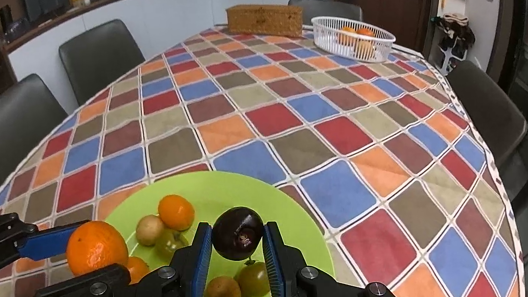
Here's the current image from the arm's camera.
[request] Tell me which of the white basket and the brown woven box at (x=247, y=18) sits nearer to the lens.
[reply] The white basket.
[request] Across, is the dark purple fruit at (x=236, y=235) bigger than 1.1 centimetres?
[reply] Yes.
